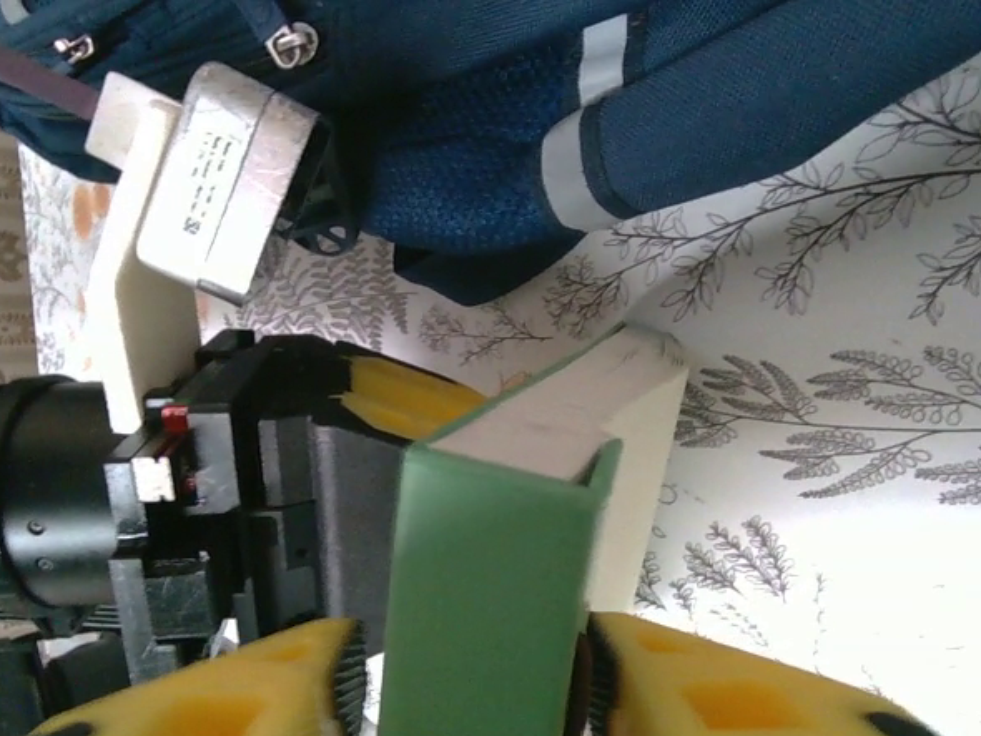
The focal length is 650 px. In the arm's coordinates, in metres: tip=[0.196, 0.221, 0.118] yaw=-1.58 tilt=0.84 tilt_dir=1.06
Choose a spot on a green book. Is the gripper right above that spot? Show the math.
Green book: at (514, 532)
Spot straight below the gripper: (750, 508)
Error right in the image ≈ 0.020 m, ignoring height (the point only appears left of the landing spot because of the viewpoint)
Error up in the image ≈ 0.023 m, ignoring height (the point only appears below the landing spot because of the viewpoint)
Image right, in the arm's axes = (cos(yaw), sin(yaw)) = (cos(-1.58), sin(-1.58)) = (-0.009, -1.000)
Image up, in the arm's axes = (-sin(yaw), cos(yaw)) = (1.000, -0.009)
Move = error right × image right + error up × image up = 0.020 × (-0.009, -1.000) + 0.023 × (1.000, -0.009) = (0.023, -0.020) m
Target = tip + move = (0.196, 0.221) + (0.023, -0.020) = (0.219, 0.201) m
Distance to move = √(0.023² + (-0.020)²) = 0.030 m
Lined up (within 0.02 m)? 0.030 ≥ 0.02, so no
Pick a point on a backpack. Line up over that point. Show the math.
Backpack: at (511, 128)
Spot straight below the gripper: (750, 508)
Error right in the image ≈ -0.043 m
Error up in the image ≈ 0.098 m
Image right, in the arm's axes = (cos(yaw), sin(yaw)) = (cos(-1.58), sin(-1.58)) = (-0.009, -1.000)
Image up, in the arm's axes = (-sin(yaw), cos(yaw)) = (1.000, -0.009)
Move = error right × image right + error up × image up = -0.043 × (-0.009, -1.000) + 0.098 × (1.000, -0.009) = (0.098, 0.042) m
Target = tip + move = (0.196, 0.221) + (0.098, 0.042) = (0.294, 0.263) m
Distance to move = √(0.098² + 0.042²) = 0.107 m
Lined up already (within 0.02 m)? 0.107 ≥ 0.02, so no
